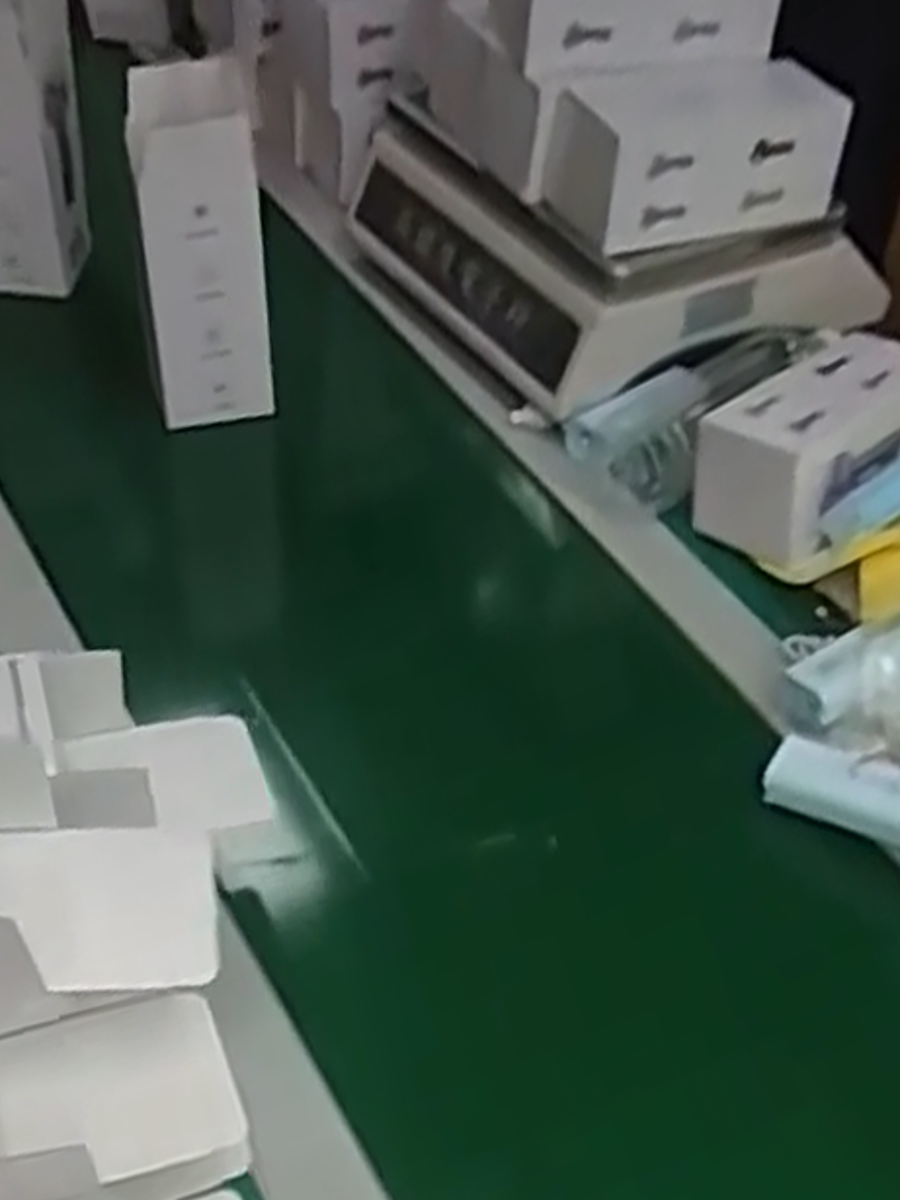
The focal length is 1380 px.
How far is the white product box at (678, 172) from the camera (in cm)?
85.8
